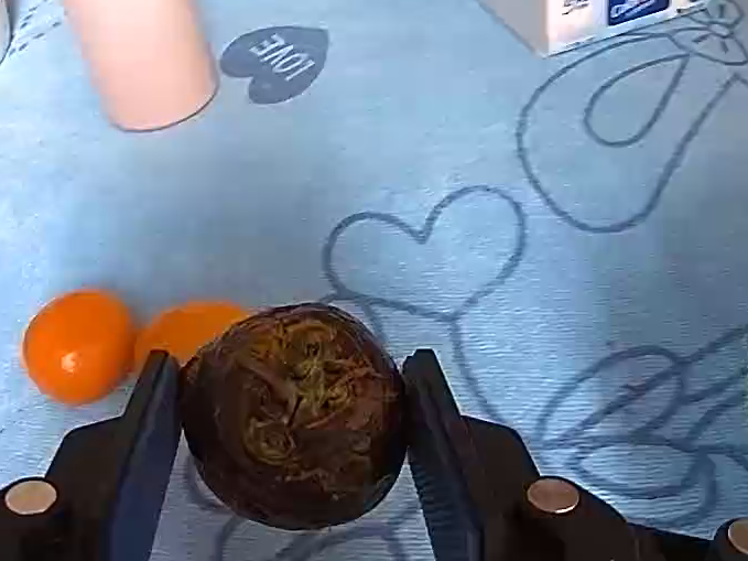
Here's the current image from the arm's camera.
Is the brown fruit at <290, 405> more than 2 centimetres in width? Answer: Yep
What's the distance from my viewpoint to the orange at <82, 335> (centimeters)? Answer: 20.8 centimetres
